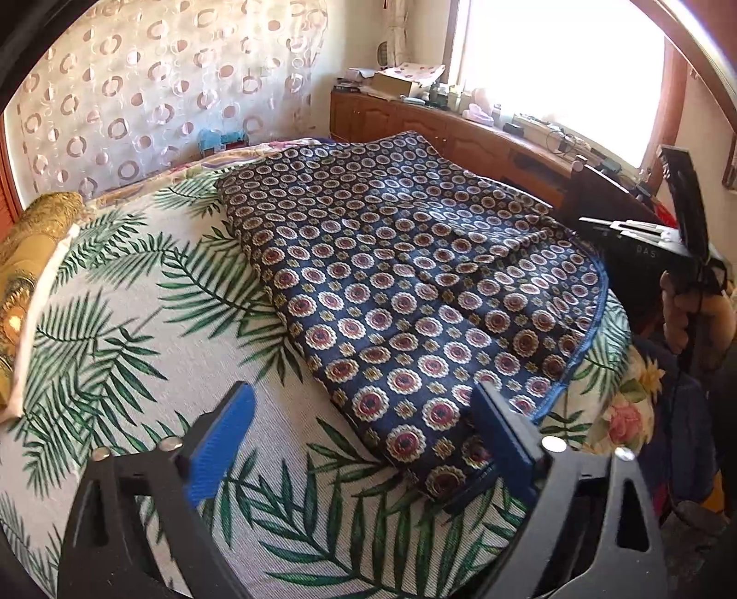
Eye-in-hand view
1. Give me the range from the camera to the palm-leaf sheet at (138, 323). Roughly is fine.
15 centimeters
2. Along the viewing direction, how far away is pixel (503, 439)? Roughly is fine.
8 centimeters
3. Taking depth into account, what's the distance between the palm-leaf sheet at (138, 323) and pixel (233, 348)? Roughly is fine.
8 centimeters
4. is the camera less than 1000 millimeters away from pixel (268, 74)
no
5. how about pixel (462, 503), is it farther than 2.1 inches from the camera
yes
